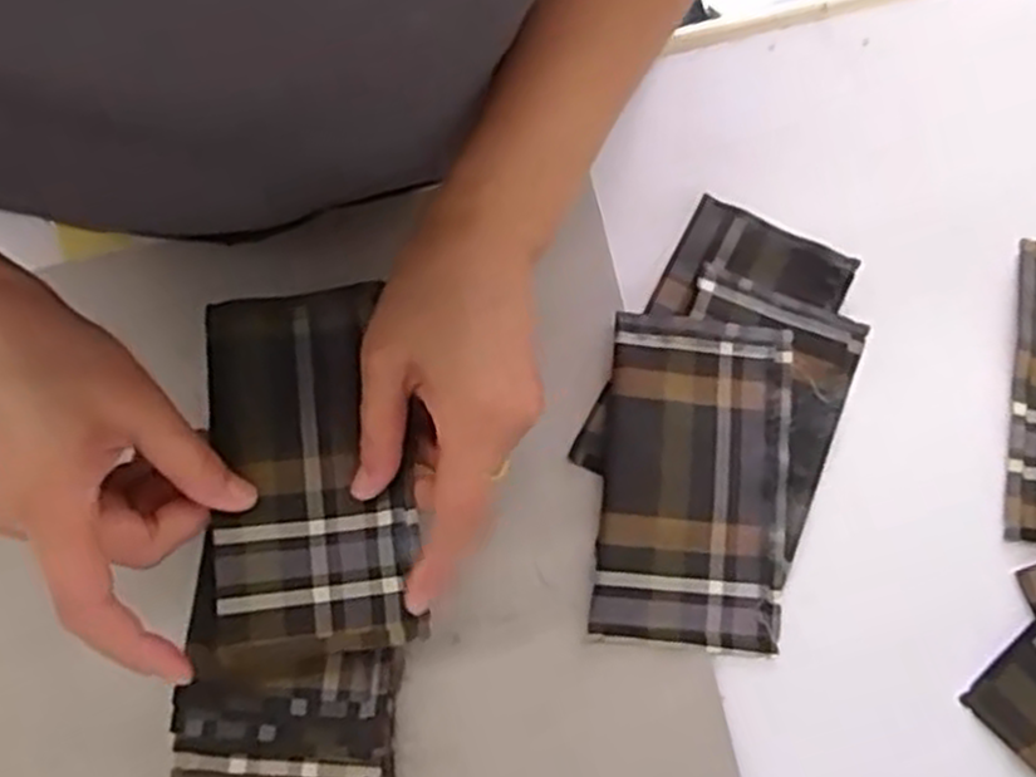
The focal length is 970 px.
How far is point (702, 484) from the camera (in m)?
0.436
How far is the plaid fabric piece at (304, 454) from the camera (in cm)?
39.8
